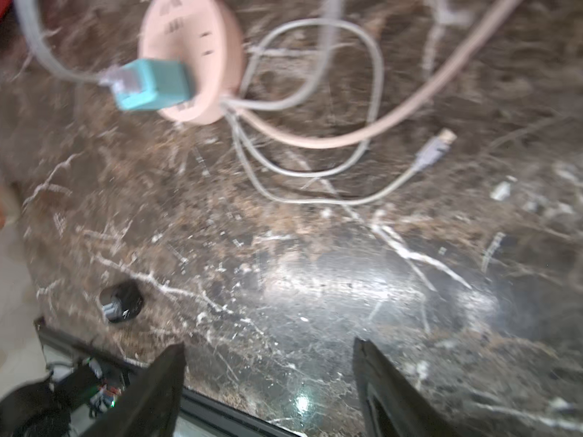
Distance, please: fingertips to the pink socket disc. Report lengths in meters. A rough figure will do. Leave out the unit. 0.23
